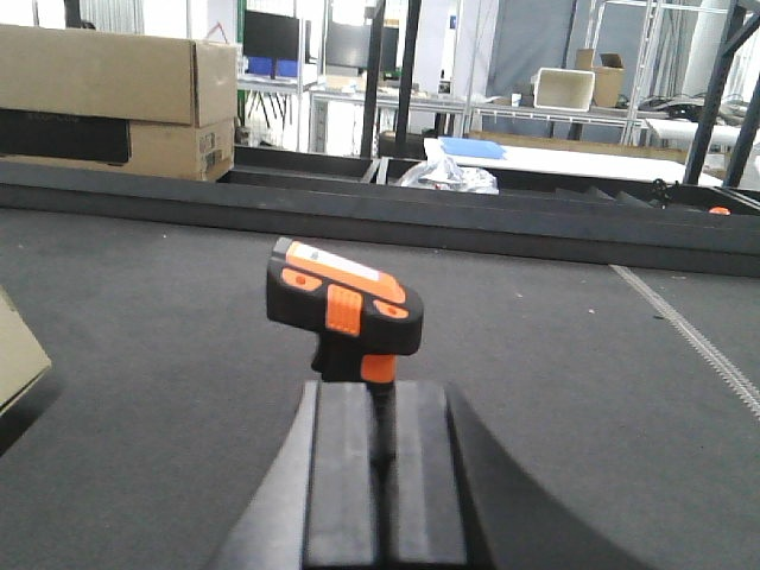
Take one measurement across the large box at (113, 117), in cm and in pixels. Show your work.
Physical span ≈ 22.2 cm
Opposite edges: (108, 170), (122, 34)
Span in the image = √((122 - 108)² + (170 - 34)²) = 137 px
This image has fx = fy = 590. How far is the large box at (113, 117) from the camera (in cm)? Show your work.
Depth = focal length × physical span / span in the image = 590 × 22.2 / 137 = 95.6 cm
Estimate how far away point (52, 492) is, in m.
0.410
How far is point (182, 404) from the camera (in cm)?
52.0
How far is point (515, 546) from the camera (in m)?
0.068
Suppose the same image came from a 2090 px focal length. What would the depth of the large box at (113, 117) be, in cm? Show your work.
Depth = focal length × physical span / span in the image = 2090 × 22.2 / 137 = 338.7 cm
